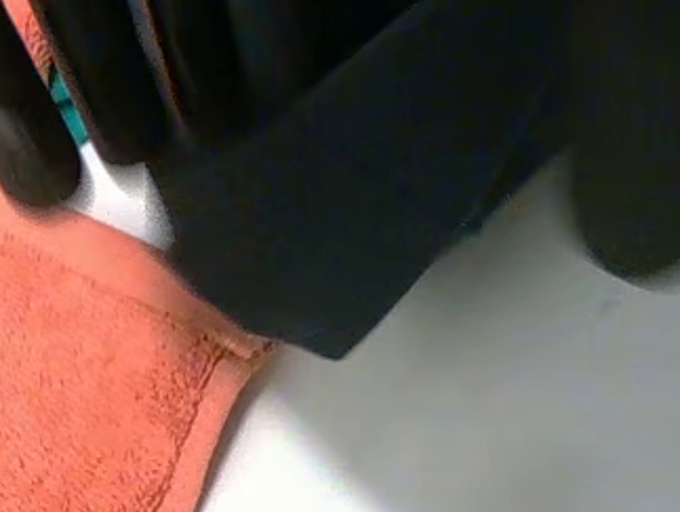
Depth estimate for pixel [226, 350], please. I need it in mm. roughly 186 mm
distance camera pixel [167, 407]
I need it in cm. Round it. roughly 19 cm
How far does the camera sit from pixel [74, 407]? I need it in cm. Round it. roughly 20 cm
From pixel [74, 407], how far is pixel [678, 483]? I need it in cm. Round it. roughly 14 cm
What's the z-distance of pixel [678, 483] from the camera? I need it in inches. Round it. roughly 5 in
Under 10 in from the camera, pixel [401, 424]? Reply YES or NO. YES
